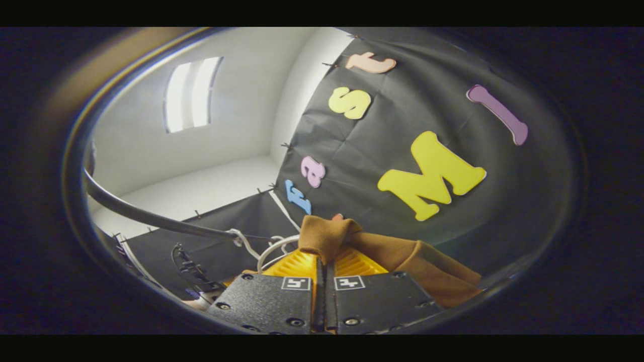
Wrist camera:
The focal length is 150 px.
Prompt: Which is farther out, the spot at x=292, y=145 or the spot at x=402, y=174?
Response: the spot at x=292, y=145

Prompt: Who's closer to the camera, the spot at x=318, y=116 or the spot at x=396, y=140?
Response: the spot at x=396, y=140

Prompt: How far does the camera sit from the spot at x=425, y=195?
Response: about 452 millimetres

Prompt: What is the depth value of the spot at x=315, y=121?
Response: about 699 millimetres

Prompt: I'd like the distance from the camera to the spot at x=320, y=186.
Response: about 857 millimetres

